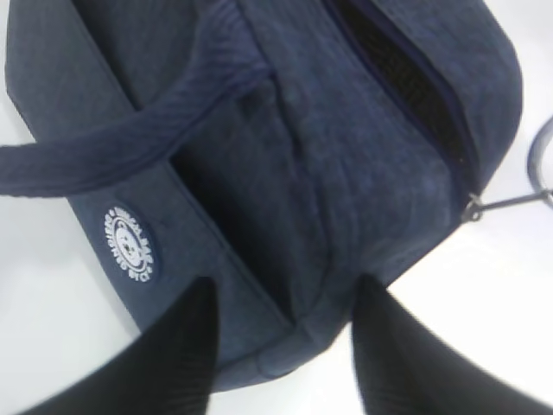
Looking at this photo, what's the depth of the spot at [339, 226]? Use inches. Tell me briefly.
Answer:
The spot at [339, 226] sits 3.9 inches from the camera.
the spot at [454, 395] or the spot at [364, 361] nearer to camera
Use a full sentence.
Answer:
Looking at the spot at [454, 395] and the spot at [364, 361], the camera sits closer to the spot at [454, 395].
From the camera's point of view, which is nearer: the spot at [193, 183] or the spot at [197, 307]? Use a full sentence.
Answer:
In the comparison between the spot at [193, 183] and the spot at [197, 307], the closer to the camera is the spot at [197, 307].
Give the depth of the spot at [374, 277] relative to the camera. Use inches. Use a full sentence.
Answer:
From where the picture was taken, the spot at [374, 277] is about 4.4 inches away.
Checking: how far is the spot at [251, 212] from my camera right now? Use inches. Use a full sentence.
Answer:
The distance between the lens and the spot at [251, 212] is 4.3 inches.
